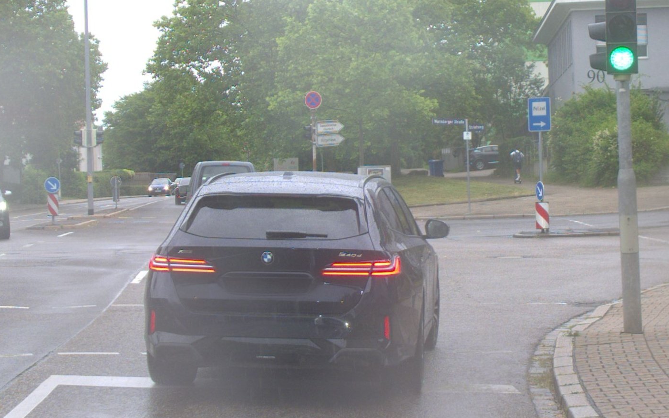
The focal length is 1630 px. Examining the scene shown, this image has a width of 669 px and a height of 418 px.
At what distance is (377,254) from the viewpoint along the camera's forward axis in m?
10.0

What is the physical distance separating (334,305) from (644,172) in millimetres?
53611

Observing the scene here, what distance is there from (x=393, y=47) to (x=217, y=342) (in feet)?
176

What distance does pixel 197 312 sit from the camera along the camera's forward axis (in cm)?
1007

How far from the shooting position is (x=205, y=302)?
33.5ft

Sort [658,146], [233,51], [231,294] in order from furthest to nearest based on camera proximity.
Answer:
[233,51], [658,146], [231,294]

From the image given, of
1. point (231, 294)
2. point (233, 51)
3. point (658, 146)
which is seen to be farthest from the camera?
point (233, 51)

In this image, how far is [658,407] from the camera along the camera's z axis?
394 inches

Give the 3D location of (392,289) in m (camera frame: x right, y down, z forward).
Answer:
(0.35, 0.49, 10.03)

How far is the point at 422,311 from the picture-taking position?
10033 mm

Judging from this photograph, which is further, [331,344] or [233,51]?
[233,51]

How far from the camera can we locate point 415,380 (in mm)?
10093

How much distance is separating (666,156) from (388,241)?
54039mm

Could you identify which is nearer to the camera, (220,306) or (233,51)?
(220,306)

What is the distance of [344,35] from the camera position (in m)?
62.8

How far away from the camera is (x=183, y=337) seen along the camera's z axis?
1014 cm

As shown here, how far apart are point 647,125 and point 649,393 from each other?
2084 inches

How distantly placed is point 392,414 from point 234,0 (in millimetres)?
66214

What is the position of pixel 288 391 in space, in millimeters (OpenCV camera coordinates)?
(-281, 1117, 10083)

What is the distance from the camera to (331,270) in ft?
33.0

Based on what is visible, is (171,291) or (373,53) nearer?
(171,291)

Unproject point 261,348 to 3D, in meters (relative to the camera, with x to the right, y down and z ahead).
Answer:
(-0.45, 0.86, 10.08)

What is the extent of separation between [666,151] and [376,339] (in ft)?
178
